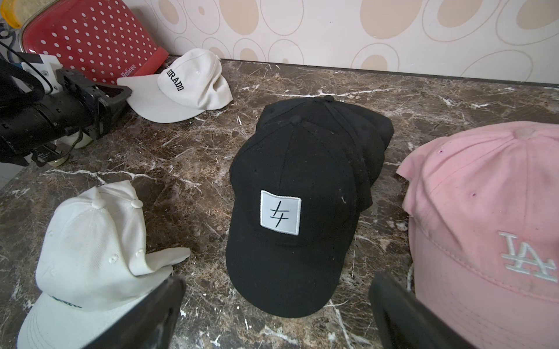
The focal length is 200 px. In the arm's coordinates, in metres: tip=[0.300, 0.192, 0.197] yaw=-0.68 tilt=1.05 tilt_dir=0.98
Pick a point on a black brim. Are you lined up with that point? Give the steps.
Black brim: pixel (277, 302)
Where the gripper would land if lowered straight down: (300, 300)
Gap right in the image ~ -0.027 m
Gap up in the image ~ -0.003 m
Image right, in the arm's axes = (cos(yaw), sin(yaw)) = (cos(-0.68), sin(-0.68)) = (0.778, -0.629)
Image up, in the arm's axes = (-sin(yaw), cos(yaw)) = (0.629, 0.778)
Move = gap right * image right + gap up * image up = -0.027 * (0.778, -0.629) + (-0.003) * (0.629, 0.778) = (-0.023, 0.015) m
Goal = tip + move = (0.300, 0.192) + (-0.023, 0.015) = (0.277, 0.207) m
Distance to move = sqrt((-0.023)**2 + 0.015**2) = 0.027 m
Lined up (within 0.02 m)? 0.027 >= 0.02, so no
